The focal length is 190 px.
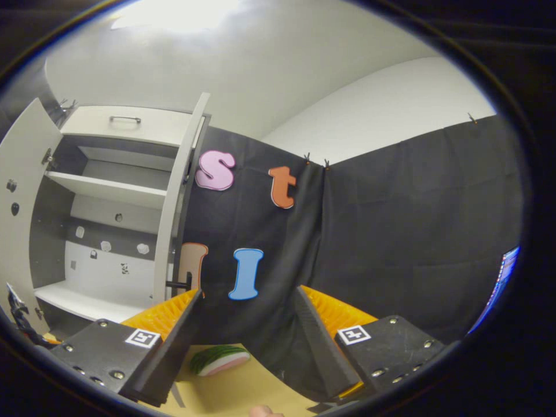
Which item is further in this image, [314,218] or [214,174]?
[314,218]

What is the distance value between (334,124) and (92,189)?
69.89 inches

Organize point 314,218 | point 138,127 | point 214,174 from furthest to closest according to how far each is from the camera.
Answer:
point 314,218, point 214,174, point 138,127

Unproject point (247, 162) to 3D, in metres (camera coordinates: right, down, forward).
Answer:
(-0.163, -0.287, 0.971)

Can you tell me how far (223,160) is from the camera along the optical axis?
893 mm

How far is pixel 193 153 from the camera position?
463 mm

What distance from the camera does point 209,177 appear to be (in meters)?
0.829

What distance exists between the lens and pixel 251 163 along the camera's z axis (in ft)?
3.223

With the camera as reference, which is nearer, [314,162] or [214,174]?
[214,174]

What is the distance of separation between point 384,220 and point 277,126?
2.204 m

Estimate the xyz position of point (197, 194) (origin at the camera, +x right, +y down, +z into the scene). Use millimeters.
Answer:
(-368, -73, 793)

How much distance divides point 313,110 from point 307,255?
181.7cm

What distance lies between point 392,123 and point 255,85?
58.42 inches

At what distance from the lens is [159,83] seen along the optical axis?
4.293 ft

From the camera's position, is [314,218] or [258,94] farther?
[258,94]

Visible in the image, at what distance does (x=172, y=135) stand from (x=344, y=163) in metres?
0.962

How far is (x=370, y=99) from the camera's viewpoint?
122.5cm

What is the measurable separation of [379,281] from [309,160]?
0.967 meters

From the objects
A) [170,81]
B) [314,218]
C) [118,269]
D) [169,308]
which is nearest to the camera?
[169,308]

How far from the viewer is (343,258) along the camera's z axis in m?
0.826

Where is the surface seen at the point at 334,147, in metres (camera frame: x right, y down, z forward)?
(0.474, -0.552, 1.392)

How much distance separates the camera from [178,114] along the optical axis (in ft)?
1.591

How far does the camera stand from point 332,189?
1071 millimetres
